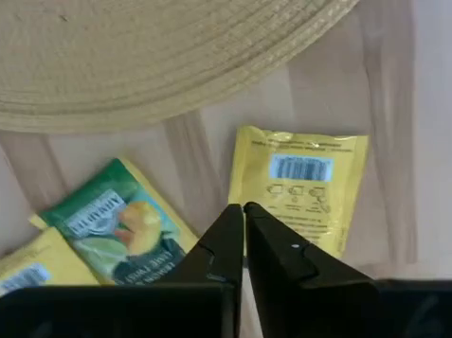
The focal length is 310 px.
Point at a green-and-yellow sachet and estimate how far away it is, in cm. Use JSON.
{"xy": [111, 227], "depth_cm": 17.7}
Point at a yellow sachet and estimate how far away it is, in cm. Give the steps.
Pixel: (305, 187)
Edges: (230, 174), (357, 197)
Apparent span = √((357 - 230)² + (197 - 174)²) = 129 px
Real span ≈ 7.1 cm
Depth = focal length · real span / apparent span = 310 · 7.1 / 129 = 17.1 cm
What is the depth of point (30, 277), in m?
0.186
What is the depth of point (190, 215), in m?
0.180
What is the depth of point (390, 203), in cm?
17.6
